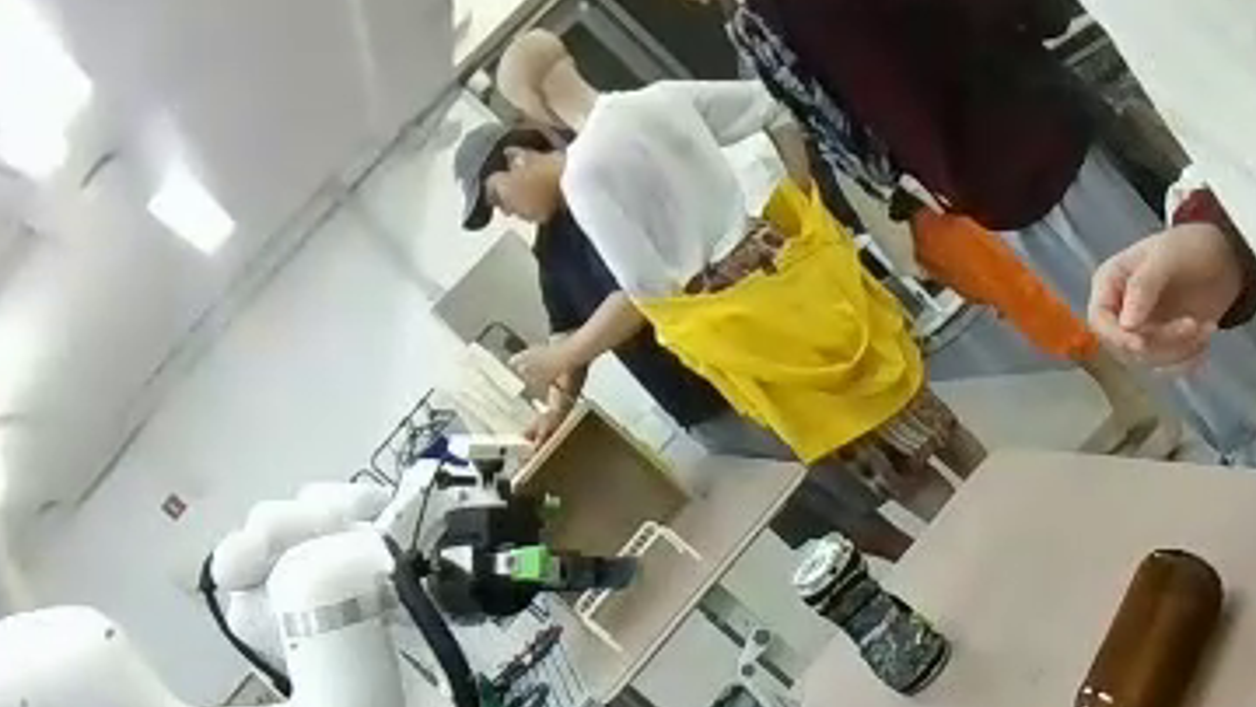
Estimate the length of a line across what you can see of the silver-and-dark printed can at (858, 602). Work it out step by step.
Real size ≈ 14.2 cm
Opposite edges: (802, 547), (934, 678)
Apparent size = √((934 - 802)² + (678 - 547)²) = 186 px
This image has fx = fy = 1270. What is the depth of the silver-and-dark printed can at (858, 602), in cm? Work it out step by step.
Depth = focal length · real size / apparent size = 1270 · 14.2 / 186 = 97.0 cm
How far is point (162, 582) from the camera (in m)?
5.283
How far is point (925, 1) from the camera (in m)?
1.894
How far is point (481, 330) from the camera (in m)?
5.383
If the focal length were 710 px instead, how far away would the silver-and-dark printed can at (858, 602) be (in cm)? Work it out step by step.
Depth = focal length · real size / apparent size = 710 · 14.2 / 186 = 54.2 cm
